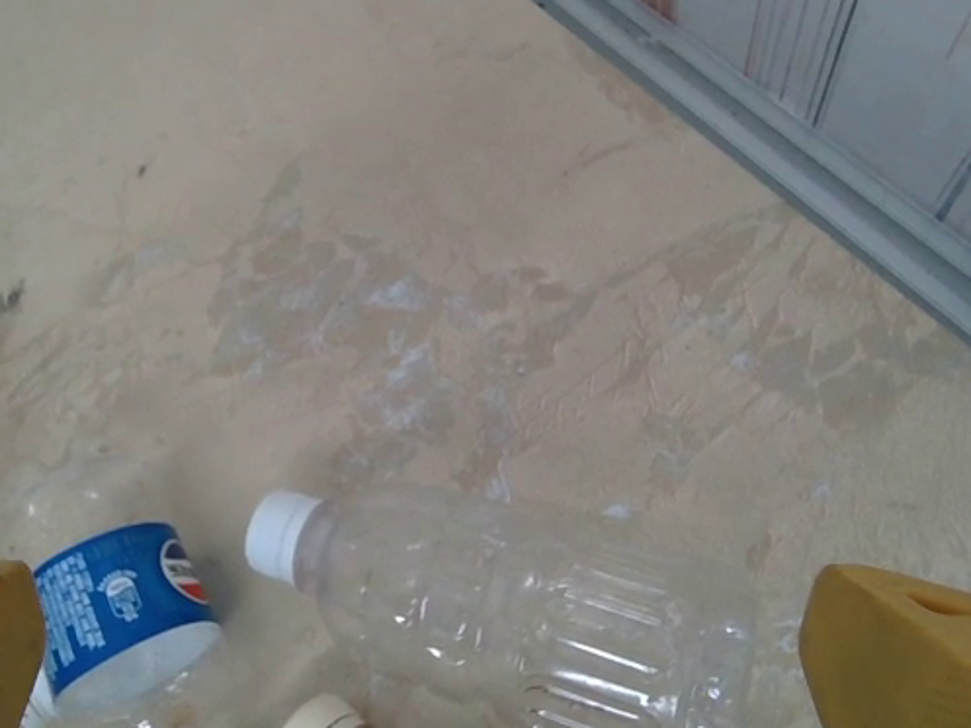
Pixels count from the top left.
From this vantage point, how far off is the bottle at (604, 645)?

214 mm

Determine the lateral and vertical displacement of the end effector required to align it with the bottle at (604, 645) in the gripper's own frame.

right 51 mm, down 104 mm

